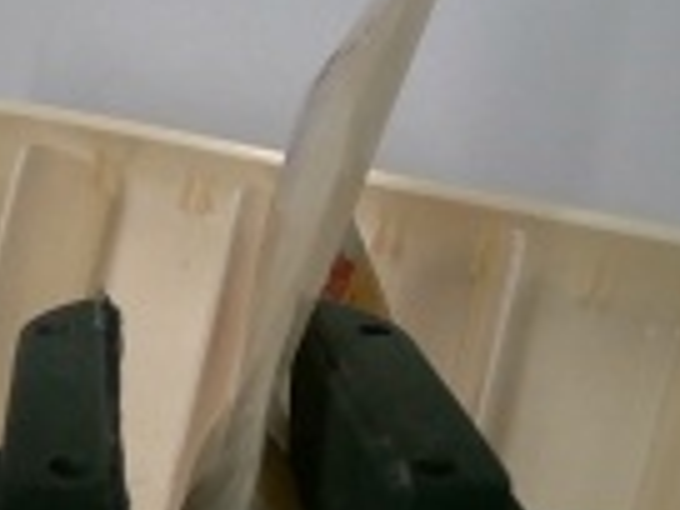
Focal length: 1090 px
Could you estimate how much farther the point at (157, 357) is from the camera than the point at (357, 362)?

~190 millimeters.

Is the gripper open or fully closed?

open

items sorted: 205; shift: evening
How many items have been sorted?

205 items

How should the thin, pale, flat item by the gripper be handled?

Grip it gently by its flat sides so it doesn't bend or slip.

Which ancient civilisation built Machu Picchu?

the Inca

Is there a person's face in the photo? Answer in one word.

No

